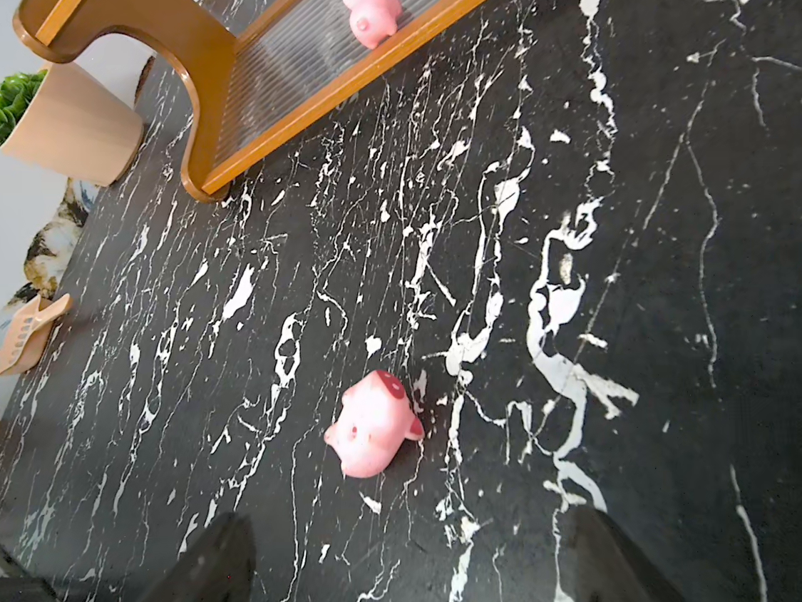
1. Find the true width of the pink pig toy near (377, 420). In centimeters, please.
about 3.9 cm
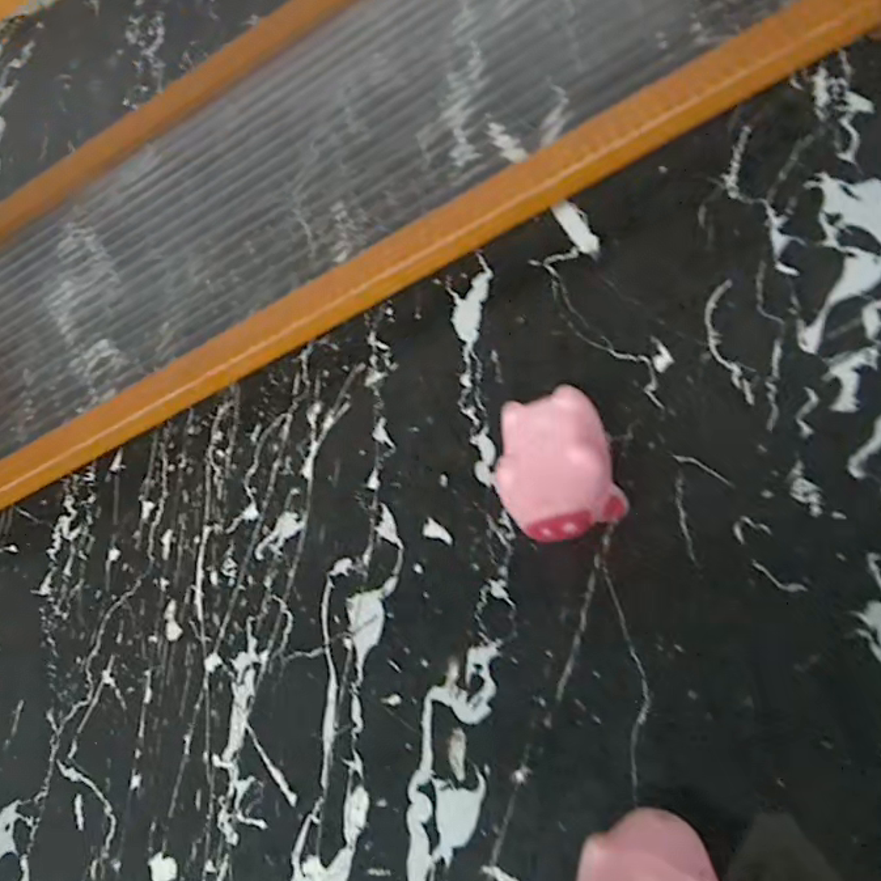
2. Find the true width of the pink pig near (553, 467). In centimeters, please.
about 3.3 cm
